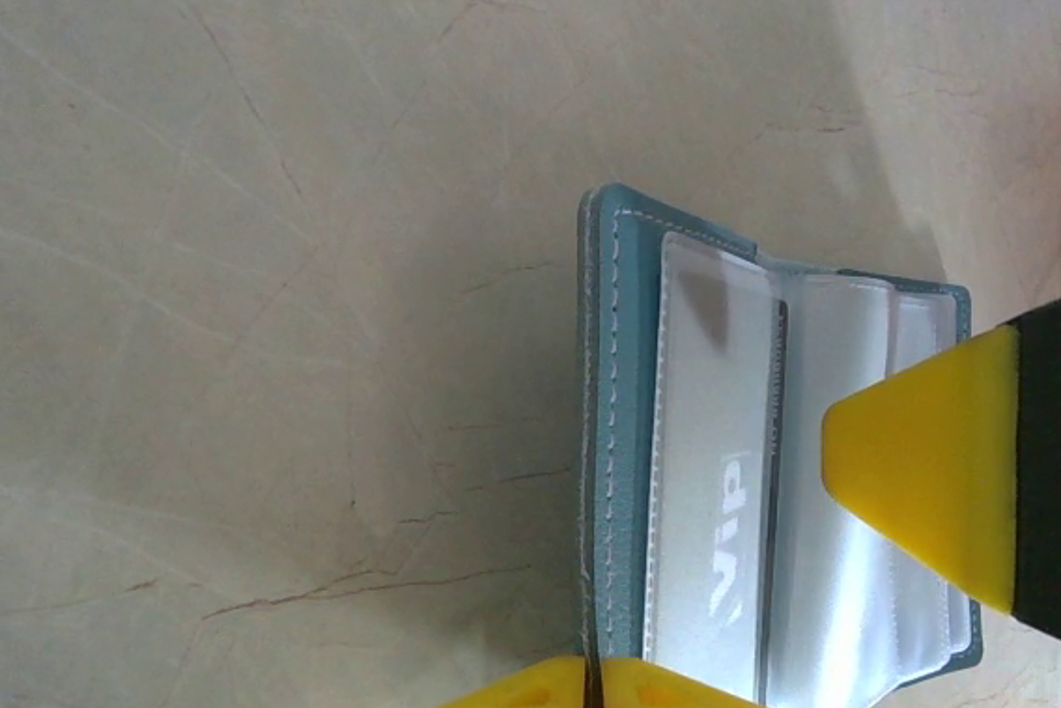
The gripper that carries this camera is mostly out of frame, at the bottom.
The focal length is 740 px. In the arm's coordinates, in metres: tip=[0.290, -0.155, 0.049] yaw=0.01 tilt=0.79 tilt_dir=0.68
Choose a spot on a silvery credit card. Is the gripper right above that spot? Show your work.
Silvery credit card: at (720, 357)
Going straight down, the gripper lands at: (471, 641)
Error right in the picture ≈ 0.032 m
Error up in the picture ≈ 0.045 m
Picture right, in the arm's axes = (cos(yaw), sin(yaw)) = (cos(0.01), sin(0.01)) = (1.000, 0.010)
Picture up, in the arm's axes = (-sin(yaw), cos(yaw)) = (-0.010, 1.000)
Move = error right · picture right + error up · picture up = 0.032 · (1.000, 0.010) + 0.045 · (-0.010, 1.000) = (0.032, 0.045) m
Target = tip + move = (0.290, -0.155) + (0.032, 0.045) = (0.322, -0.110) m
Length of the move = √(0.032² + 0.045²) = 0.055 m
Lined up (within 0.02 m)? 0.055 ≥ 0.02, so no
